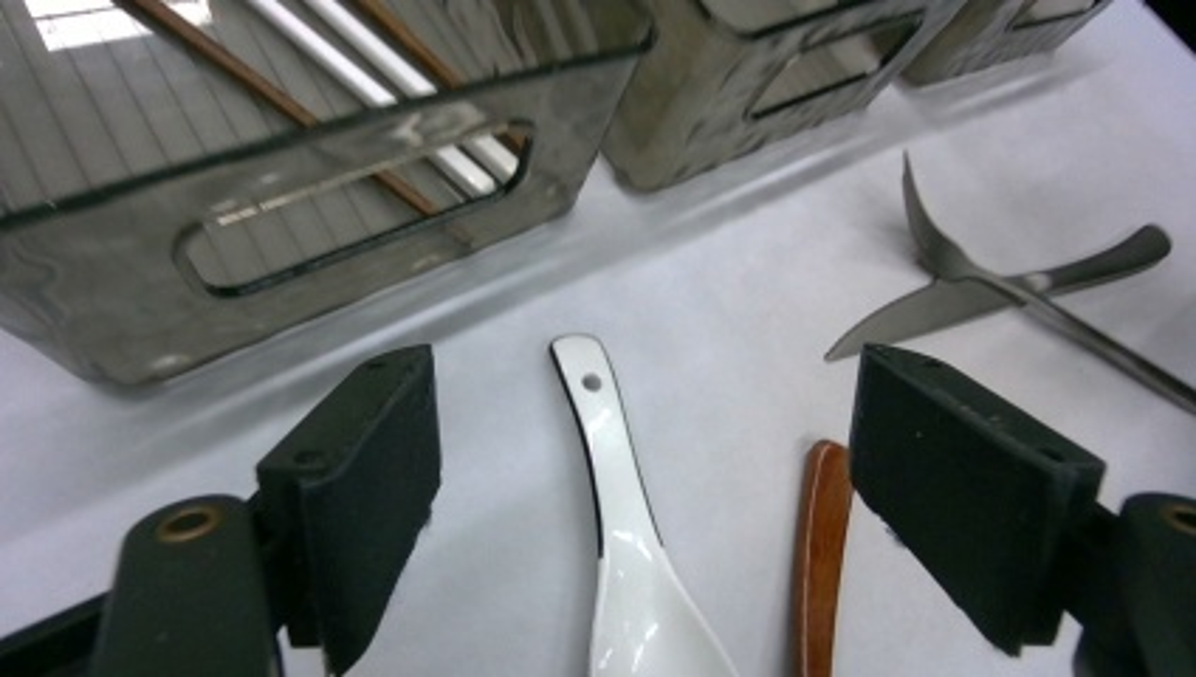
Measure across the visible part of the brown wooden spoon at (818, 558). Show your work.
True span ≈ 1.5 cm
Edges: (796, 556), (841, 561)
Span in pixels = sqrt((841 - 796)^2 + (561 - 556)^2) = 45 px
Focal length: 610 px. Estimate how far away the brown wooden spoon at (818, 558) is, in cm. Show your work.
Depth = focal length * true span / span in pixels = 610 * 1.5 / 45 = 20.3 cm
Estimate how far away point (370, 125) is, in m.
0.119
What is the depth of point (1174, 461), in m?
0.256
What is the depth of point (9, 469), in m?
0.143
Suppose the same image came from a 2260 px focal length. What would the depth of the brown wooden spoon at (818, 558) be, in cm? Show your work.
Depth = focal length * true span / span in pixels = 2260 * 1.5 / 45 = 75.3 cm
